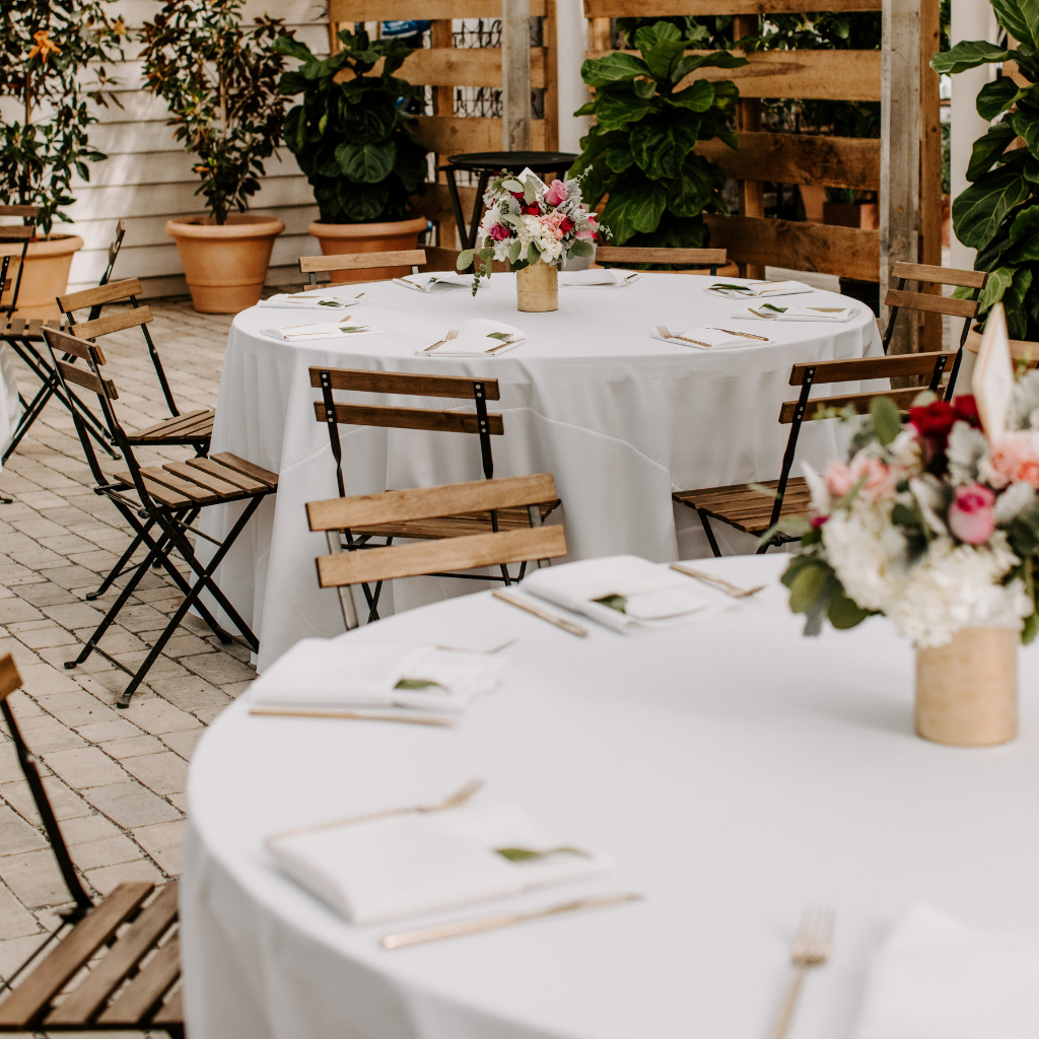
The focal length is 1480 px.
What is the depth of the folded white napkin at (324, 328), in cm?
452.0
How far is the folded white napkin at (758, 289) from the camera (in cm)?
521.1
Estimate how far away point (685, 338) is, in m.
4.379
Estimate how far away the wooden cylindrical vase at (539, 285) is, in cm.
488.7
